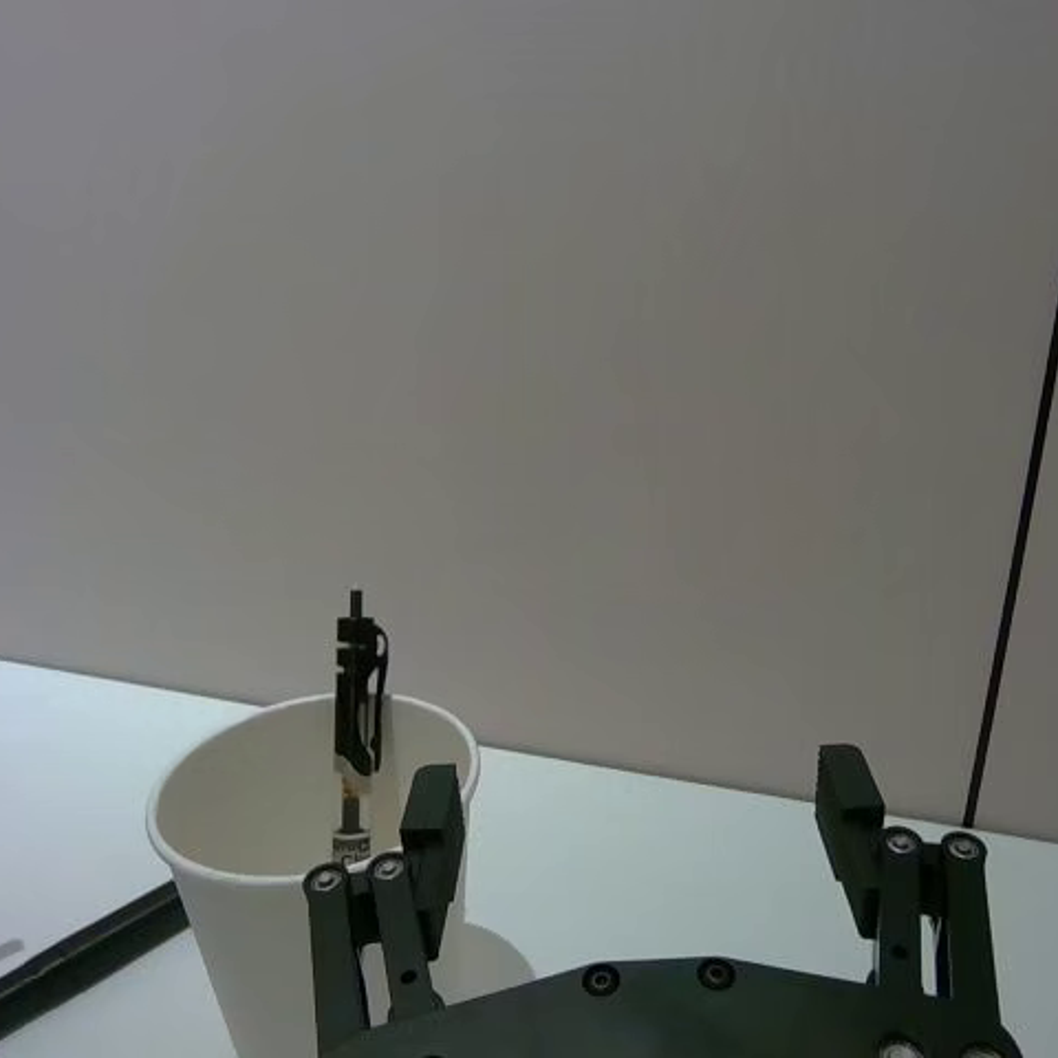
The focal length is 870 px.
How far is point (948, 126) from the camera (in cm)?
30.0
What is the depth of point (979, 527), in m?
0.344
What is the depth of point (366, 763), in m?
0.281
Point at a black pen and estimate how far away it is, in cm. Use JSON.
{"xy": [131, 931], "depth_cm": 31.9}
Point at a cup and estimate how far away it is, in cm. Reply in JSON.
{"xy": [243, 814], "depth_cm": 27.0}
